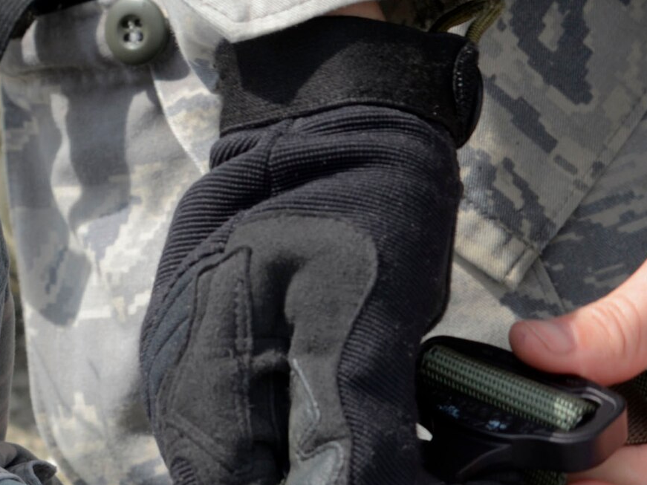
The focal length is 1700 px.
> Measure longest side of the glove cuff at (348, 73). Measure in millimeters. Format: JSON
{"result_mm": 81}
> Straight-line distance, the black metal buckle at (489, 453) to the glove cuff at (348, 73), in millimeters? Format: JSON
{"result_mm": 132}
